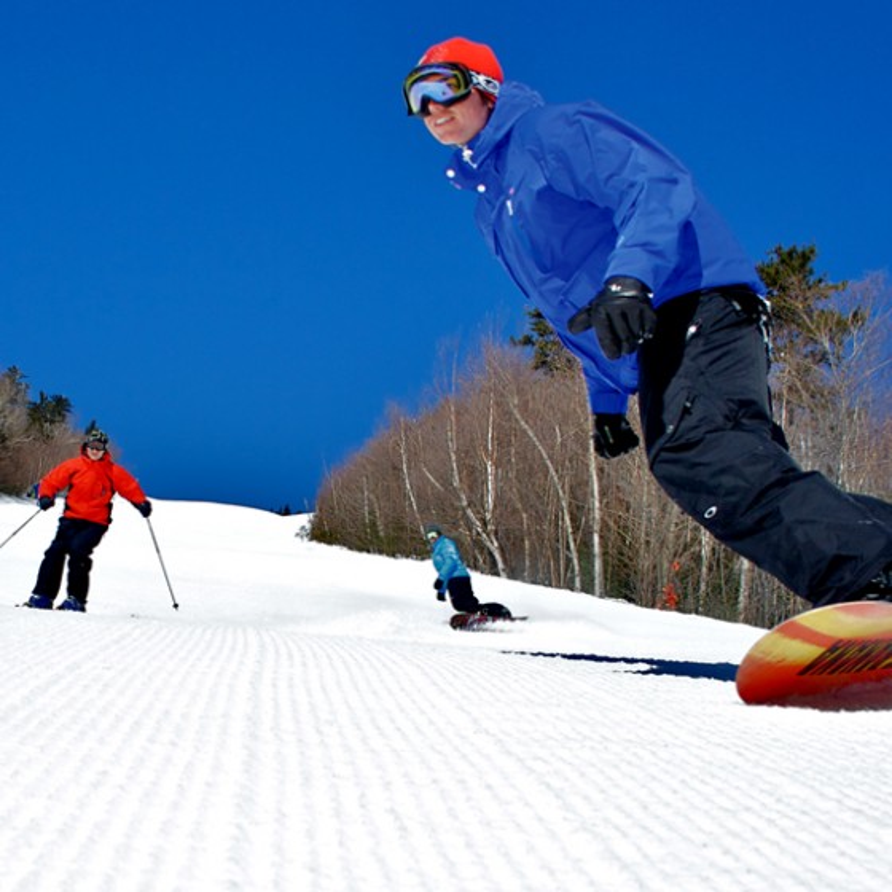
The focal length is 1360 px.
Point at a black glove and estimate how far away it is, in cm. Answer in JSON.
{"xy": [618, 316], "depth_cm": 281.8}
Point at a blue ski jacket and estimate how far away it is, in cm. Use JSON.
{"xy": [590, 219], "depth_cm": 323.9}
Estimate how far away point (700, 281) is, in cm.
300.7
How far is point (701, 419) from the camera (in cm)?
287.3
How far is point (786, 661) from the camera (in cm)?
254.1
